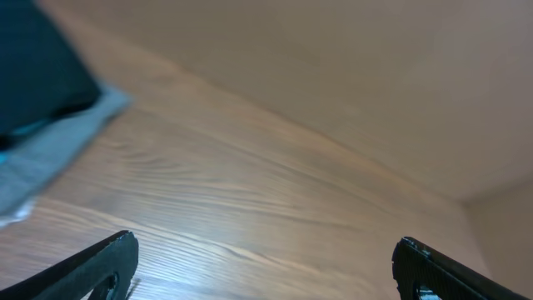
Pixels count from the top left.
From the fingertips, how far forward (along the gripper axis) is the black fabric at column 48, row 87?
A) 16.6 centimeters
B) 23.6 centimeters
B

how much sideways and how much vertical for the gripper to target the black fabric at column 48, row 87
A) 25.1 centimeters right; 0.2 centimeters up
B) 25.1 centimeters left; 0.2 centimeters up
B

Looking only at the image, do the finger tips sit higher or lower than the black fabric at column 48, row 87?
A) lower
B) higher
A

